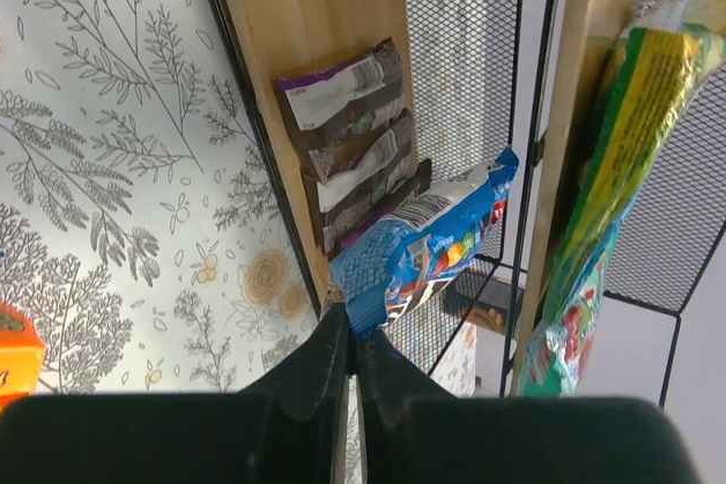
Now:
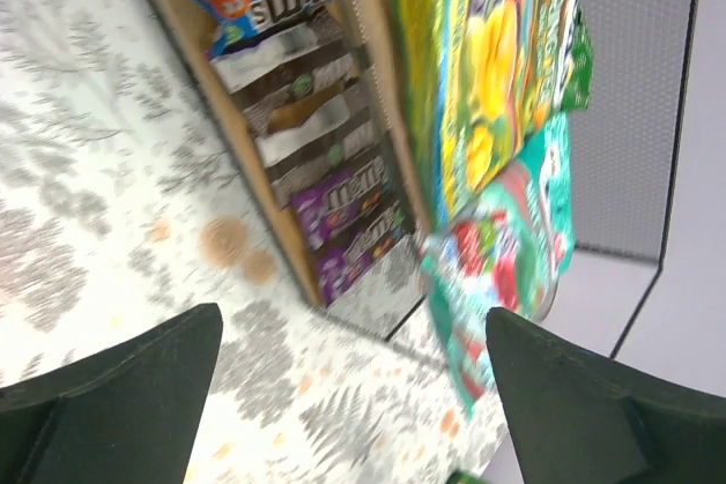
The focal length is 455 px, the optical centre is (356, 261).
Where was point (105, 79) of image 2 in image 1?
[176, 94]
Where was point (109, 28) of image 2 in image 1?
[187, 32]
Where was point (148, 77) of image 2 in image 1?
[219, 94]
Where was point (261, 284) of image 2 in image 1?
[292, 319]
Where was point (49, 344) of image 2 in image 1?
hidden
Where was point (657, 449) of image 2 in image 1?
on the gripper
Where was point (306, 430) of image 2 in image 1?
hidden
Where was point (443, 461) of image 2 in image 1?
hidden
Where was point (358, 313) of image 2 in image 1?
hidden
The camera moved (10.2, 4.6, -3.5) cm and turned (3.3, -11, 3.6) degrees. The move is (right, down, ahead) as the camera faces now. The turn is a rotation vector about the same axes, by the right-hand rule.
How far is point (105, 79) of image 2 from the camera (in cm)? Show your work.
In image 1: (176, 94)
Lens distortion: small
With the camera's turn undone = (176, 94) rotated by (-3.3, 11, -3.6) degrees = (265, 140)
Parallax in x = 265 − 105 = 160 px
Pixels from centre = 265 − 356 = -91 px
Depth = (focal length × move right − pixels from centre × move ahead) ÷ parallax = (455 × 10.2 − (-91) × (-3.5)) ÷ 160 = (4641 − 318.5) ÷ 160 = 4322.5 ÷ 160 = 27.0 cm
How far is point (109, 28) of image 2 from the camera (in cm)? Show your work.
In image 1: (187, 32)
Lens distortion: small
With the camera's turn undone = (187, 32) rotated by (-3.3, 11, -3.6) degrees = (272, 82)
Parallax in x = 272 − 109 = 163 px
Pixels from centre = 272 − 356 = -84 px
Depth = (focal length × move right − pixels from centre × move ahead) ÷ parallax = (455 × 10.2 − (-84) × (-3.5)) ÷ 163 = (4641 − 294) ÷ 163 = 4347 ÷ 163 = 26.7 cm
